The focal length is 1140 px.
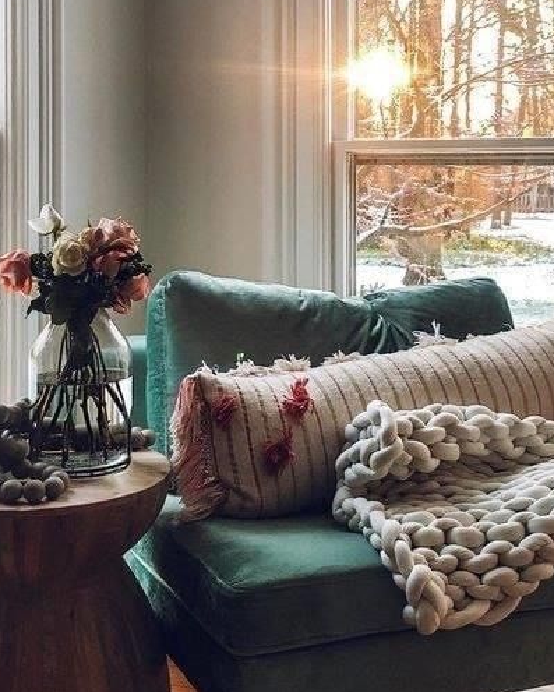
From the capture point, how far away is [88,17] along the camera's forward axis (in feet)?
9.41

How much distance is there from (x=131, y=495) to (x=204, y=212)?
1404 millimetres

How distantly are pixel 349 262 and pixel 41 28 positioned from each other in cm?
103

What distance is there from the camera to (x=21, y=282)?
2.03 m

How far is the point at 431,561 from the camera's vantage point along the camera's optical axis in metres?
1.88

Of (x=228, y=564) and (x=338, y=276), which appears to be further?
(x=338, y=276)

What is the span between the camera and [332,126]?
309cm

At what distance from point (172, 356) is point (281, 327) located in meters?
0.24

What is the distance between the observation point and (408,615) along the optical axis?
1.86 m

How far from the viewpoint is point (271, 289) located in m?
2.48

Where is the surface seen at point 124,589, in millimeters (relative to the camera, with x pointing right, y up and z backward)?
(-266, -426, -2046)

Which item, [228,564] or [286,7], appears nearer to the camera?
[228,564]

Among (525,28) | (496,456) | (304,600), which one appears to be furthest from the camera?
(525,28)

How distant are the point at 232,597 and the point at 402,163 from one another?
1571 millimetres

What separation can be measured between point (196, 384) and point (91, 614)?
44cm

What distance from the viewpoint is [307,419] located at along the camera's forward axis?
2.14 metres

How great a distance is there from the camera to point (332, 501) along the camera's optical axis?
2.13 metres

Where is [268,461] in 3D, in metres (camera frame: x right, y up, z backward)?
(-0.01, -0.21, -2.10)

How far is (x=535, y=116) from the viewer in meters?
2.93

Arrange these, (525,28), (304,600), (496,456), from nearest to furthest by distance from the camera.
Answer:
(304,600) < (496,456) < (525,28)

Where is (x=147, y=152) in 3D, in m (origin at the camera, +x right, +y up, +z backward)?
(-0.37, 0.55, -3.21)

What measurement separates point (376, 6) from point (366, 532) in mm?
1642

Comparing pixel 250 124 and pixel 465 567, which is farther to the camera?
pixel 250 124
